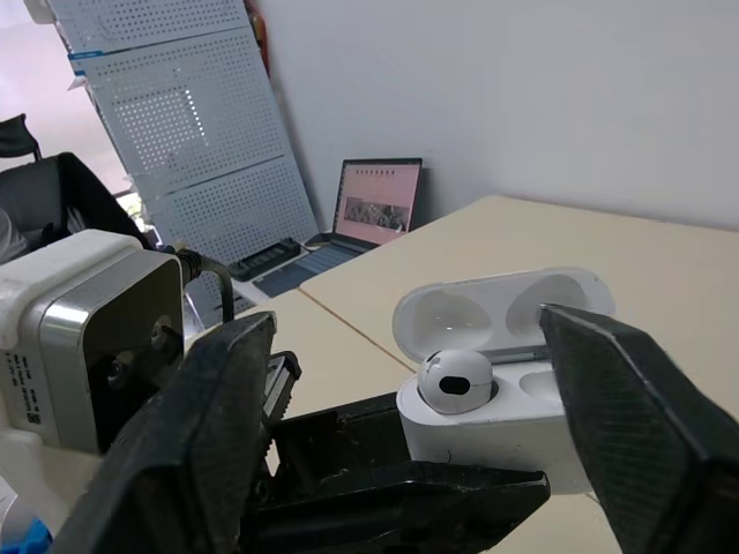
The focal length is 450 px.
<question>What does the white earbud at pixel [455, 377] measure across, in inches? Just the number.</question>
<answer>0.7</answer>
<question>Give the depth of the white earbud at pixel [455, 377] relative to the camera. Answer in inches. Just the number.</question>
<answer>4.0</answer>
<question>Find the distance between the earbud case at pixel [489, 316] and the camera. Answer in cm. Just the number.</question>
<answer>11.7</answer>
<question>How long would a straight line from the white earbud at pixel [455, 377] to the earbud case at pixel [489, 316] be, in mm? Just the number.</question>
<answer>22</answer>
